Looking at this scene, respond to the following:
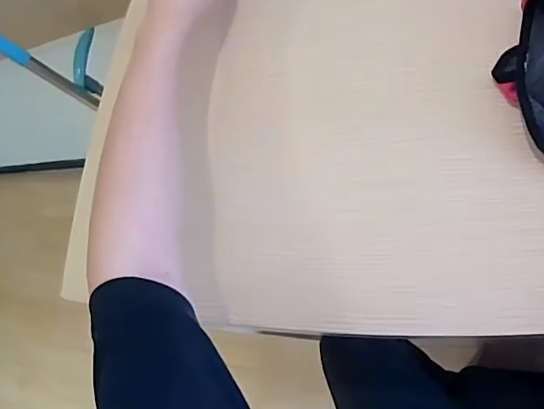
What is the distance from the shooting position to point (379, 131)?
1.248ft

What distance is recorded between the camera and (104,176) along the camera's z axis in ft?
1.183

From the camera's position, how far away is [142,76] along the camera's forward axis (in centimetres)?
40.1

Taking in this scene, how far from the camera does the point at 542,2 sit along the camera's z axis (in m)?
0.318

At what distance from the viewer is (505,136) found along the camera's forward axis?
0.333 m

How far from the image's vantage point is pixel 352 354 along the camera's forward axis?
0.693 meters

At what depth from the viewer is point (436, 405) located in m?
0.604

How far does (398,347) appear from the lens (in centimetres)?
71.2

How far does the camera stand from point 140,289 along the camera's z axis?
1.045ft
